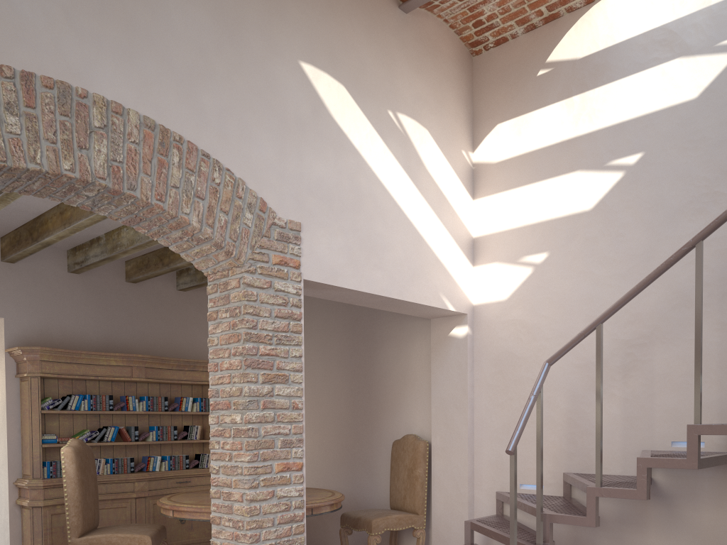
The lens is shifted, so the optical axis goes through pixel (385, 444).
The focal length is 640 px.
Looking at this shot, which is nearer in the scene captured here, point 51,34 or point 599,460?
point 51,34

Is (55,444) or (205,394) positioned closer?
(55,444)

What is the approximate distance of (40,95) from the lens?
286 cm

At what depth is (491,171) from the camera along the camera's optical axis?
207 inches

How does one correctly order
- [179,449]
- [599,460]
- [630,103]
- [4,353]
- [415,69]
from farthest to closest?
[179,449] → [4,353] → [415,69] → [630,103] → [599,460]

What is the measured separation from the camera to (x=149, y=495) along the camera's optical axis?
6.00m

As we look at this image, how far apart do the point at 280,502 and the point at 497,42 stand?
13.4ft

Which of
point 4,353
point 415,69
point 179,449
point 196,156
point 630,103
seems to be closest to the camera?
point 196,156

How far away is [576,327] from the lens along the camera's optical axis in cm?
481

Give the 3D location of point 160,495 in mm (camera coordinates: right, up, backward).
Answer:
(-2150, -492, -6164)

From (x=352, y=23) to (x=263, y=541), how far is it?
11.4ft

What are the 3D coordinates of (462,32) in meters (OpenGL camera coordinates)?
(0.62, 3.29, -5.14)

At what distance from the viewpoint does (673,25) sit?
4.29 metres

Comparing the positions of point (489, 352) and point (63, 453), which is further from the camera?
point (489, 352)

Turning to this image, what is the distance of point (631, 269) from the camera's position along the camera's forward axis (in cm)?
452

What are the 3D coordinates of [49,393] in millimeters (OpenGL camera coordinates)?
(-2934, 445, -5620)

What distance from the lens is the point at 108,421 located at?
6.02 m

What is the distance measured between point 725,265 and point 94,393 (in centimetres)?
522

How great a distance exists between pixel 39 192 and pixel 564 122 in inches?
144

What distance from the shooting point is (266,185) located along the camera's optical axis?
380cm

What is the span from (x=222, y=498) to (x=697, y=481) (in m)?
3.09

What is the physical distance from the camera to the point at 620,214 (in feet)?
15.0

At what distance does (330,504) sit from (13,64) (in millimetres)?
3284
